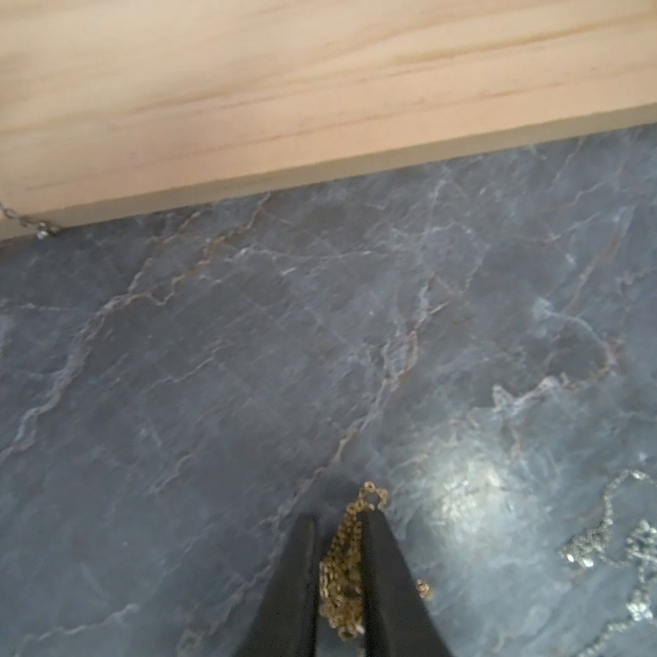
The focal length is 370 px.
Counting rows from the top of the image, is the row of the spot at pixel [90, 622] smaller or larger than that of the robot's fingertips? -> larger
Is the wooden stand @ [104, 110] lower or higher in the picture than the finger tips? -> higher
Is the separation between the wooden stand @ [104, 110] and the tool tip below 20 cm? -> yes
